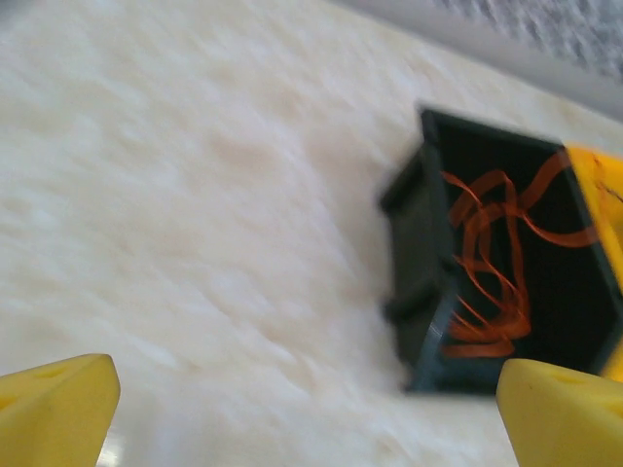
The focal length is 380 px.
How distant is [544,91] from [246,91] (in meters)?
0.38

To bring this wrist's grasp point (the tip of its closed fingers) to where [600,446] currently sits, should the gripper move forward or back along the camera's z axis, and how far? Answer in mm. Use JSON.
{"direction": "back", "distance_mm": 30}

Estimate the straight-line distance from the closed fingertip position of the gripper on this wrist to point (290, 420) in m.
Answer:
0.14

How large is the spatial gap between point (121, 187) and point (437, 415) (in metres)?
0.26

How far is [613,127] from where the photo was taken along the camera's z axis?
46.8 centimetres

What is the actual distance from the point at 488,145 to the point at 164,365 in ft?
0.85

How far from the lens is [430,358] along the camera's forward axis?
206 millimetres

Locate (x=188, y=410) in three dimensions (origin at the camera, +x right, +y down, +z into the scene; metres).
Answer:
(-0.063, 0.094, 0.206)

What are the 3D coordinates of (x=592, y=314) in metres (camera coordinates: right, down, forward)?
(0.175, 0.048, 0.231)

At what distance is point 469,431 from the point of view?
0.24 metres

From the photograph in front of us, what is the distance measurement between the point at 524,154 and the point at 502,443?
0.20 meters

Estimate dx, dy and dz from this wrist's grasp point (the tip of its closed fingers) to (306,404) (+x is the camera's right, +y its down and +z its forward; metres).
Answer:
(0.000, 0.064, 0.129)

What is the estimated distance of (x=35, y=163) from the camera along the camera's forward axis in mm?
253

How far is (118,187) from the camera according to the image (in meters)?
0.26

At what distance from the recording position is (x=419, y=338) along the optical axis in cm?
22.2

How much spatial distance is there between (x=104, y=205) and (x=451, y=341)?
0.24 metres

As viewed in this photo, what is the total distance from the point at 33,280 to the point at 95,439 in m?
0.17

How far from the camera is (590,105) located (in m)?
0.48

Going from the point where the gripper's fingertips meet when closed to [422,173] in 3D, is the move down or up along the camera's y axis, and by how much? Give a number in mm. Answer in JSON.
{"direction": "up", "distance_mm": 76}

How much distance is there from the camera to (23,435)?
0.07 m

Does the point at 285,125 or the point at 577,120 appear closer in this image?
the point at 285,125

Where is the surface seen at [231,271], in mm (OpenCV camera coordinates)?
(-48, 23, 251)

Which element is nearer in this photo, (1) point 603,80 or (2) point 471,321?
(2) point 471,321

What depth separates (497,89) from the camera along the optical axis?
44.2 centimetres

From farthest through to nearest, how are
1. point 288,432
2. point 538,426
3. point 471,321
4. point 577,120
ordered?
point 577,120
point 471,321
point 288,432
point 538,426

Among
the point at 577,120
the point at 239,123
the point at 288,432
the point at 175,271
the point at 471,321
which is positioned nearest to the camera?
the point at 288,432

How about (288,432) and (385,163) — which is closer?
(288,432)
